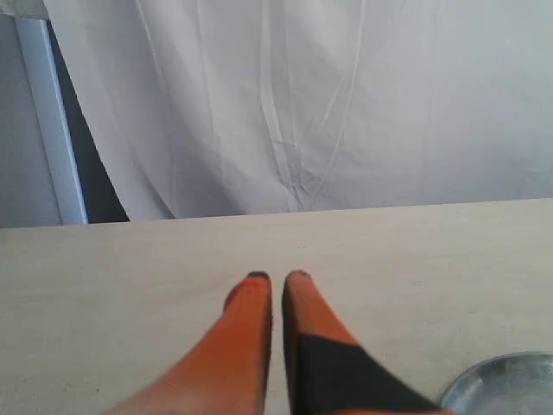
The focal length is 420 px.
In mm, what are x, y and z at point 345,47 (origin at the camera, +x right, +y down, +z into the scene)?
(113, -227, 688)

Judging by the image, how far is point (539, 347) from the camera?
1.283 feet

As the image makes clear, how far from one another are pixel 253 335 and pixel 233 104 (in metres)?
0.660

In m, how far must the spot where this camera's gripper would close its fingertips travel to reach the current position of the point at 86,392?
0.324

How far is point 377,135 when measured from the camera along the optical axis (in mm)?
752

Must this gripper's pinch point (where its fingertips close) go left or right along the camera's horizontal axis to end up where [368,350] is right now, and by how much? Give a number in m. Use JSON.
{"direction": "right", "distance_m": 0.084}

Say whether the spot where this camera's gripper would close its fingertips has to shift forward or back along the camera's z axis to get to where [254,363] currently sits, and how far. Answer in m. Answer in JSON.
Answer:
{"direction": "back", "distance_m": 0.047}

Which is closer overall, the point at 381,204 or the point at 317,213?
the point at 317,213

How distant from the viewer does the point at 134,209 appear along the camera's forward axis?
76.9 centimetres

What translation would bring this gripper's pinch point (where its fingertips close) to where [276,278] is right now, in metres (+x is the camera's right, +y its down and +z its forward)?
(-0.001, 0.076, 0.382)

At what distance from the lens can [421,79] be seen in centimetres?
71.4

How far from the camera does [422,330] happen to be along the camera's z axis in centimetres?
41.5

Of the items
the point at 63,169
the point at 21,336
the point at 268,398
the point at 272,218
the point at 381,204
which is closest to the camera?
the point at 268,398

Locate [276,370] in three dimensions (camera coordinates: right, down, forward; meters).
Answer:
(0.001, 0.163, 0.381)

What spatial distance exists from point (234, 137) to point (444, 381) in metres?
0.502

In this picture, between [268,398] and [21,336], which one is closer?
[268,398]

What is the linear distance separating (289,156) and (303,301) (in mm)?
670

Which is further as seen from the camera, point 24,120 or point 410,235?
point 24,120

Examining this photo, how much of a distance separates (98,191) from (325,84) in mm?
610

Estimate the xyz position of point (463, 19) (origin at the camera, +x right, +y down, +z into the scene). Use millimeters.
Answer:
(297, -265, 678)

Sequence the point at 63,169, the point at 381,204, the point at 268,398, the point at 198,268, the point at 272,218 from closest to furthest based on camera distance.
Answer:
the point at 268,398 < the point at 198,268 < the point at 272,218 < the point at 381,204 < the point at 63,169

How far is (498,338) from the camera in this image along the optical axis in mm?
403

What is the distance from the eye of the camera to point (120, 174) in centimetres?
74.0

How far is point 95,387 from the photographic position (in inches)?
14.48

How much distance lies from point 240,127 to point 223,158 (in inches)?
2.52

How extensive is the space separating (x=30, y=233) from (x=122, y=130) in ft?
0.700

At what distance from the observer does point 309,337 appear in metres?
0.082
